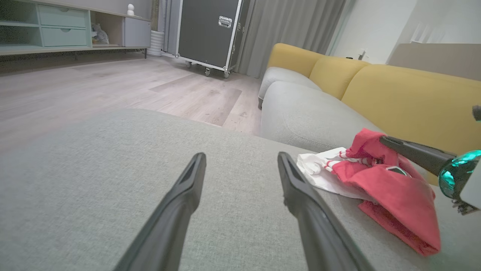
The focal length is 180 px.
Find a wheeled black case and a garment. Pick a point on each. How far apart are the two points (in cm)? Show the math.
Wheeled black case: pixel (210, 34), depth ≈ 223.5 cm
Garment: pixel (379, 180), depth ≈ 22.8 cm
Gap in the image plane ≈ 150.1 cm
Depth gap = 223.5 - 22.8 = 200.7 cm
Distance = √(gap in the image plane² + depth gap²) = √(150.1² + 200.7²) = 250.6 cm
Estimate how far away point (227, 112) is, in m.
1.512
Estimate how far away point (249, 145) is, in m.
0.374
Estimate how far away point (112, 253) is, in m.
0.155
